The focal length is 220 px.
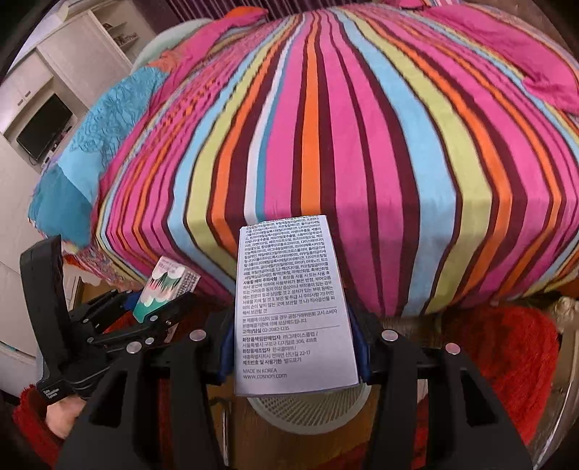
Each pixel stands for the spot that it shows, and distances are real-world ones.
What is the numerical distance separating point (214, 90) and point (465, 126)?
0.454 m

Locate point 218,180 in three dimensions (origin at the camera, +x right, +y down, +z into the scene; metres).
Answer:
(-0.081, -0.061, 0.220)

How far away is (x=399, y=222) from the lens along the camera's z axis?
156 mm

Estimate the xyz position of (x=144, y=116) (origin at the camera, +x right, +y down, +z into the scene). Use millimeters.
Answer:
(-445, -359, 473)

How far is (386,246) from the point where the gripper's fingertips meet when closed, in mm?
92

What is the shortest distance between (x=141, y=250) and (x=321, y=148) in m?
0.297

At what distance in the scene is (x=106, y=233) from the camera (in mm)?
311

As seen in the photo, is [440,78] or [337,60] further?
[337,60]

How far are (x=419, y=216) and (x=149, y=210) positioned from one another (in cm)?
32.0

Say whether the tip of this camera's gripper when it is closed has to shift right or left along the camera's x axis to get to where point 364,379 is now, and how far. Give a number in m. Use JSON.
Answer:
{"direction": "right", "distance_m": 0.025}

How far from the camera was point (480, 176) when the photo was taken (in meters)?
0.127

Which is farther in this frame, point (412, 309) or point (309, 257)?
point (412, 309)

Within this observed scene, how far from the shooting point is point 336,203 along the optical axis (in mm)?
166

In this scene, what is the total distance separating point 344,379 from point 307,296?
41mm

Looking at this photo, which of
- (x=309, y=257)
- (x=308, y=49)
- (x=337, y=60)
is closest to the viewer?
(x=309, y=257)

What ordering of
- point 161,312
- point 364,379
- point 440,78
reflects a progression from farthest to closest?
point 440,78
point 161,312
point 364,379

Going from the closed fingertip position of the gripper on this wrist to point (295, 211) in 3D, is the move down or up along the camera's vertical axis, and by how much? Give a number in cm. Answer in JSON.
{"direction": "up", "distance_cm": 5.8}

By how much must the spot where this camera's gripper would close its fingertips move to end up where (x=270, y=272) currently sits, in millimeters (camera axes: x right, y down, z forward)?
(-13, -19, -19)

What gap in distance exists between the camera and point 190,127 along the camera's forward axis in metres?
0.312

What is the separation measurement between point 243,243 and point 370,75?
0.264 m

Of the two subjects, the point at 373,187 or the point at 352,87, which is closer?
the point at 373,187

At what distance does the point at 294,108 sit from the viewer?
0.227 metres

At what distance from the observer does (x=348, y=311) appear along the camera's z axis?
9.5cm

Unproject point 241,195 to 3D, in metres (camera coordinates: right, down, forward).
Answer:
(-0.050, -0.040, 0.202)

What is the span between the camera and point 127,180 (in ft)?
1.107

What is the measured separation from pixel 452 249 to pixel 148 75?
35.57 inches

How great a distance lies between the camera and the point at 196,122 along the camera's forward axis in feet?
1.028
